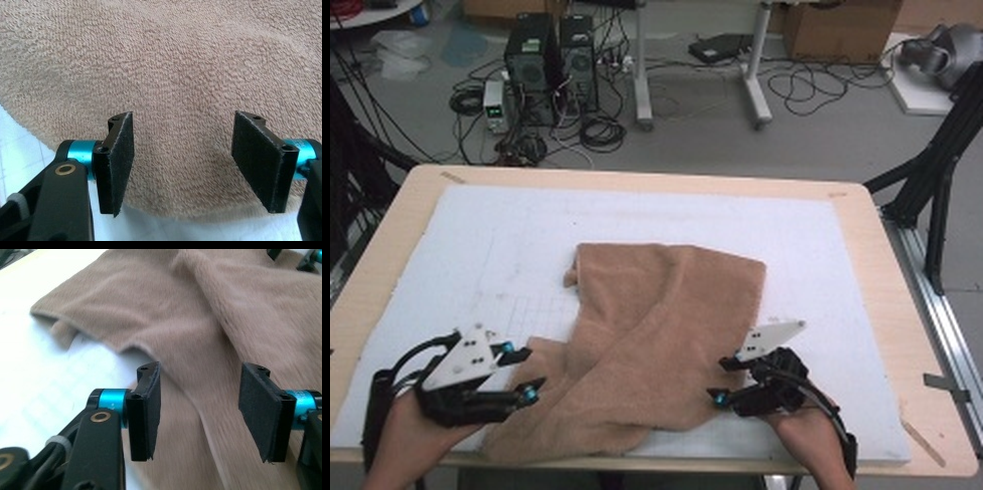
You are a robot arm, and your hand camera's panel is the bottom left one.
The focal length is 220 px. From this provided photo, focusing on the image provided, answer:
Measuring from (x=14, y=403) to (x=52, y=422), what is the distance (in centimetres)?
5.4

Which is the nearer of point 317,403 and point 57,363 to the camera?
point 317,403

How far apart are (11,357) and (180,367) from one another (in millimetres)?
212

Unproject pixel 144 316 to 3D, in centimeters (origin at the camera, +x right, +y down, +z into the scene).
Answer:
(-2.0, -6.4, 26.9)

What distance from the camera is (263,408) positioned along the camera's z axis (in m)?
0.079

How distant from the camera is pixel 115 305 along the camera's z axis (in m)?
0.282

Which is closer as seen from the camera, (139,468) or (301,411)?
(301,411)

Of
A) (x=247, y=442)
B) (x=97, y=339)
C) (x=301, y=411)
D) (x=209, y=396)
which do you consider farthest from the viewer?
(x=97, y=339)

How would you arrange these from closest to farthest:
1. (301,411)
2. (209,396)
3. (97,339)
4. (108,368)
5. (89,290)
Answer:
(301,411)
(209,396)
(108,368)
(97,339)
(89,290)

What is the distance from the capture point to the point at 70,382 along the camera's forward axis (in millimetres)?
243

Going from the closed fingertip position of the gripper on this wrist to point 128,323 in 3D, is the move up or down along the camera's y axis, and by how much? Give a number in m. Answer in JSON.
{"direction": "up", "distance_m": 0.062}

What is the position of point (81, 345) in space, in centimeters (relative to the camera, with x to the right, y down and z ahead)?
(-9.5, -2.8, 27.1)

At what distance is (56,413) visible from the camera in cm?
22.4

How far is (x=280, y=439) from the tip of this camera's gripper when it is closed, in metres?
0.049

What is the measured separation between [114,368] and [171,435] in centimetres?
10.0

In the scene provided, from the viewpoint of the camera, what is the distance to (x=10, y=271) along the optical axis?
1.329ft

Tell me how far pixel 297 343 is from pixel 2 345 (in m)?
0.346

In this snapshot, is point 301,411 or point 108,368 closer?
point 301,411

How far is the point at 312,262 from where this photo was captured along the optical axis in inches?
10.76

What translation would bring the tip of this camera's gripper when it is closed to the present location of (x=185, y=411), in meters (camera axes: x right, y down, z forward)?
(0.003, 0.031, 0.082)

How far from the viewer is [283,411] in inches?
2.72

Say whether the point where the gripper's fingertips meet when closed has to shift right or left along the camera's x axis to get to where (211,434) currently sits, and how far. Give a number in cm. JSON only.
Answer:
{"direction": "right", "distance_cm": 2.2}

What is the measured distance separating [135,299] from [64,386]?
136mm

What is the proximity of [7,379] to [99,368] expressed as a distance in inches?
4.17

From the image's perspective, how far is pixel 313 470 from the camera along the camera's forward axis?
0.208 feet

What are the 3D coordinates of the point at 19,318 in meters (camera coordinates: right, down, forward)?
(-0.196, -0.071, 0.321)

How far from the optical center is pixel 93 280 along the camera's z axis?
0.319m
